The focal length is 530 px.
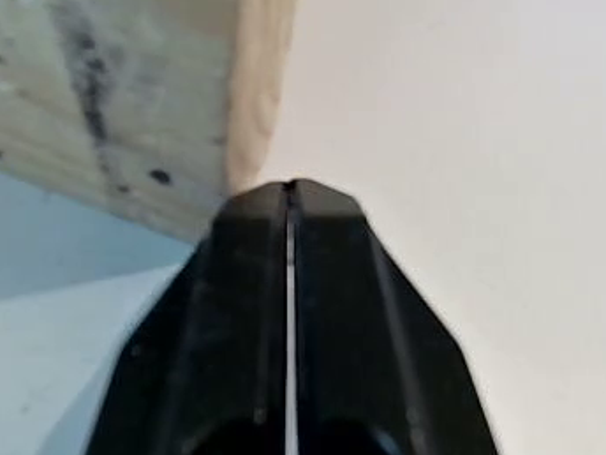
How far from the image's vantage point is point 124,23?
67 mm

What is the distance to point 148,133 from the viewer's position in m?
0.09

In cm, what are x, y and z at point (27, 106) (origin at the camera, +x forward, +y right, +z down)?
(8.9, -4.8, -2.1)

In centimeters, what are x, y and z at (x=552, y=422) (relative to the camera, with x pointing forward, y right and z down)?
(9.8, 4.2, 3.3)

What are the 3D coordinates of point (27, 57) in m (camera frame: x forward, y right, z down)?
(0.078, -0.042, -0.026)

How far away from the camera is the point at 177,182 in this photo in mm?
94

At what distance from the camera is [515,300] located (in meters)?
0.11

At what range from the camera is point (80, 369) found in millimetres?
88

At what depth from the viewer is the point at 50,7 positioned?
68 mm

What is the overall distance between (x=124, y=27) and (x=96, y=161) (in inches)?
1.37

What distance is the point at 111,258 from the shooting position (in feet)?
0.33

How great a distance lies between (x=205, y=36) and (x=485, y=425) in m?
0.06

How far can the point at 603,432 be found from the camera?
0.10 m

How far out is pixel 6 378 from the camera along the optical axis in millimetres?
86

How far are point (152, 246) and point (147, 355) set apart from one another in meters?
0.04
